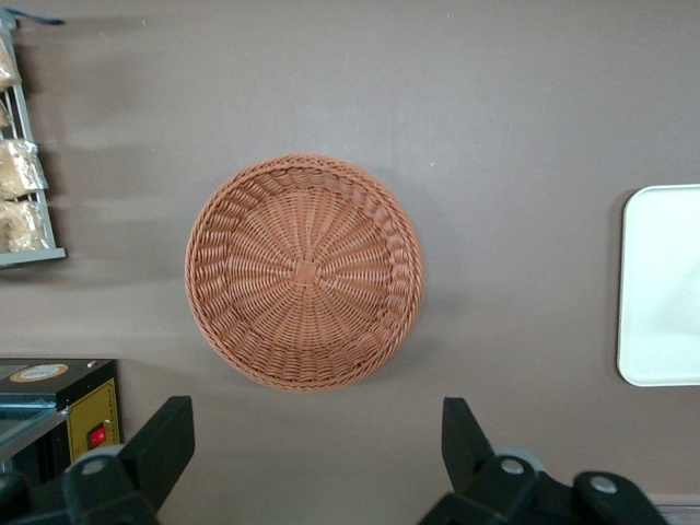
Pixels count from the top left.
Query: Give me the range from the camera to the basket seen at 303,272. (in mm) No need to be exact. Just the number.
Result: 559
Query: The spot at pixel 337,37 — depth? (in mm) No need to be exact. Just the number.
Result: 534
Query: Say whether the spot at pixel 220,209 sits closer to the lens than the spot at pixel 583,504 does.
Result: no
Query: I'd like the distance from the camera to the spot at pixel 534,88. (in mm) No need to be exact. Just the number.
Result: 532
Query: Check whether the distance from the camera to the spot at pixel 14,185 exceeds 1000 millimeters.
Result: no
